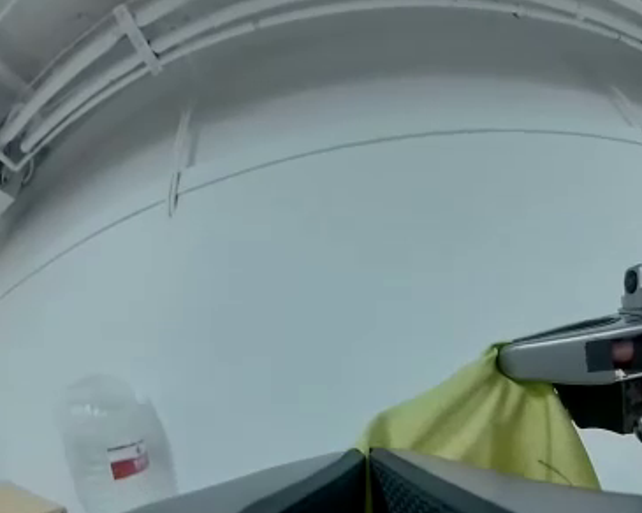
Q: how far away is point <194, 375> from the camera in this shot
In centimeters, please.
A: Somewhere near 82 cm.
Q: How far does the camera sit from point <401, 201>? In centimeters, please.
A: Point <401, 201> sits about 93 cm away.
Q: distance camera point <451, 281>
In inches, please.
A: That's 30 in.
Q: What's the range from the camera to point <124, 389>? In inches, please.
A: About 29 in from the camera.
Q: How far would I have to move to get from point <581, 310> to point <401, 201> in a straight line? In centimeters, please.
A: ~73 cm
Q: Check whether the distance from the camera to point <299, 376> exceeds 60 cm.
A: Yes.
